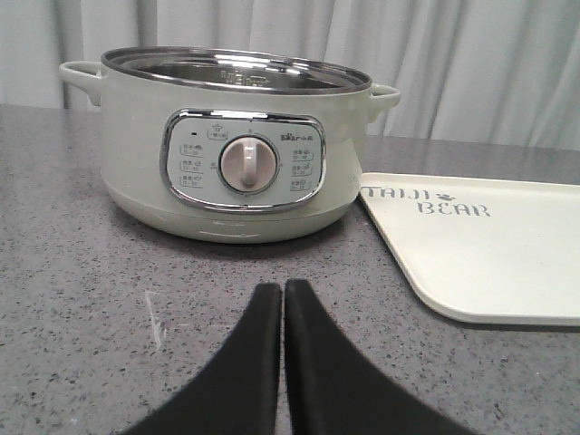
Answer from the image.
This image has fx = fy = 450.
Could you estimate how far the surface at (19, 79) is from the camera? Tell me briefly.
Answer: Looks like 72.6 centimeters.
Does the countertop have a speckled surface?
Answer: Yes, the countertop is speckled.
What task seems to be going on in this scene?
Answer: It isn't clear from this one photo, but it may be a kitchen task involving the slow cooker or the board, as the gripper is over the counter and holds nothing visible.
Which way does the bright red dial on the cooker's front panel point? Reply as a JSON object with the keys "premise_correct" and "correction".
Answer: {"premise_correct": false, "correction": "The dial on the cooker's front panel is not bright red; it is a pale beige or pinkish colour."}
